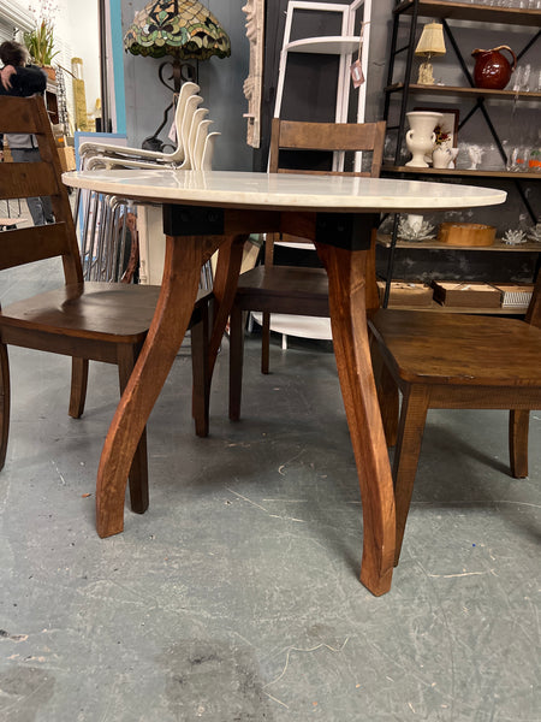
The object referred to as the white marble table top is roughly 0.98 m long.
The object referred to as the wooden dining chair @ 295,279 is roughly 1.05 m long.
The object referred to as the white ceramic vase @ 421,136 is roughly 0.24 m long.
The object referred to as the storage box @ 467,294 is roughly 0.30 m long.
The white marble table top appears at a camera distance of 1.55 m.
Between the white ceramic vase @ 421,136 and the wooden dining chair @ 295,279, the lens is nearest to the wooden dining chair.
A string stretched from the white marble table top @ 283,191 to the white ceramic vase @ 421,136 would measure 1.77 m.
